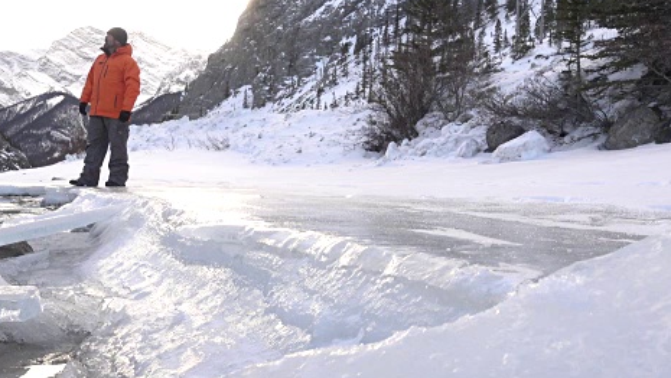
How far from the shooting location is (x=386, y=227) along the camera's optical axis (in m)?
2.22

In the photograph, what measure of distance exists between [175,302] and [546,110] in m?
8.45

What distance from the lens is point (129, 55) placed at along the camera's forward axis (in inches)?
244

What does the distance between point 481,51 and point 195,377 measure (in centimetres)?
1360

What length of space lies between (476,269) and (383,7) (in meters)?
64.4

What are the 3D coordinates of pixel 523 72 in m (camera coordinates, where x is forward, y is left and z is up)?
(13.20, -4.03, 2.51)

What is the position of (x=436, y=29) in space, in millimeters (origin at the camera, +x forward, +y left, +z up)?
(14887, -2466, 3924)

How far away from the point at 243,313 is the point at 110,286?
827 millimetres

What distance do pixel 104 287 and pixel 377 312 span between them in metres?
1.33

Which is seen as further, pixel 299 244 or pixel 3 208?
pixel 3 208

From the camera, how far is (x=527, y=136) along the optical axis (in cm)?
846

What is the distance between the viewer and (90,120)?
632 centimetres

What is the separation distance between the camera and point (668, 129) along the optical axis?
26.1 ft

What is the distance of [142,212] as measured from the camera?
3191mm

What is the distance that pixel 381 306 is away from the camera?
130 cm

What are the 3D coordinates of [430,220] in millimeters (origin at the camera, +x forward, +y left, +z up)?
(2503, -392, -129)

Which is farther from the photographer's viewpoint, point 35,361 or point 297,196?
point 297,196

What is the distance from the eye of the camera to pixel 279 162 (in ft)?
38.6

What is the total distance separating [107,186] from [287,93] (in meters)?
54.8

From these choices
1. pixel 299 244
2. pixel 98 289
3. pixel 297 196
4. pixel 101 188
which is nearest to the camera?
pixel 299 244

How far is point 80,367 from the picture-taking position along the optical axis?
141 centimetres

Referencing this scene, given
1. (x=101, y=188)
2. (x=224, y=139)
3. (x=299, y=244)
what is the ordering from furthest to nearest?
(x=224, y=139) → (x=101, y=188) → (x=299, y=244)

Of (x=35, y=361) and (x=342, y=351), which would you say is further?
(x=35, y=361)
